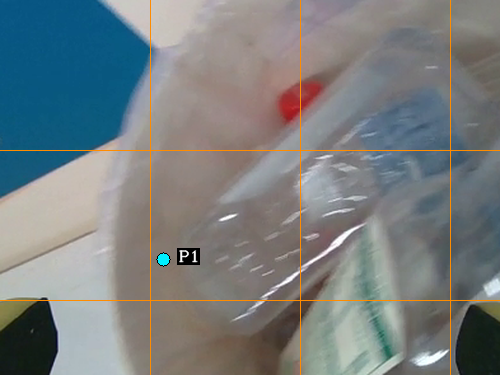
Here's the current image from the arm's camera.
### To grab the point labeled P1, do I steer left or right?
left

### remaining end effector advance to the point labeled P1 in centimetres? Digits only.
11.4

